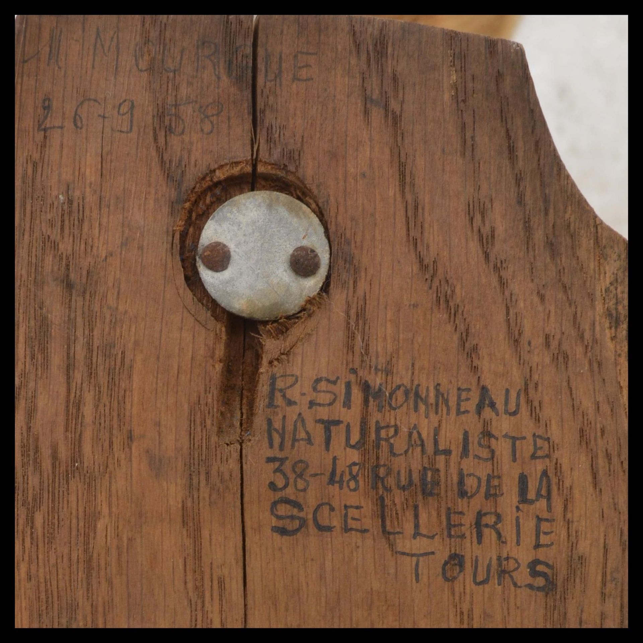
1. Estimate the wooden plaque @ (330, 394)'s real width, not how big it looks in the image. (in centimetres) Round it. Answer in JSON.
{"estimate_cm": 16}
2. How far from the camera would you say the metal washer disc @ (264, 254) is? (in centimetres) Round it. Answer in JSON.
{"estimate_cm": 20}
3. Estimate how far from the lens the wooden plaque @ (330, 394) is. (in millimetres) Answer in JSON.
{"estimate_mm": 196}
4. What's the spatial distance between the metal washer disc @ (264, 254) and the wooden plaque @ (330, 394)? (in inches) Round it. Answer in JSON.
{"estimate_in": 1}
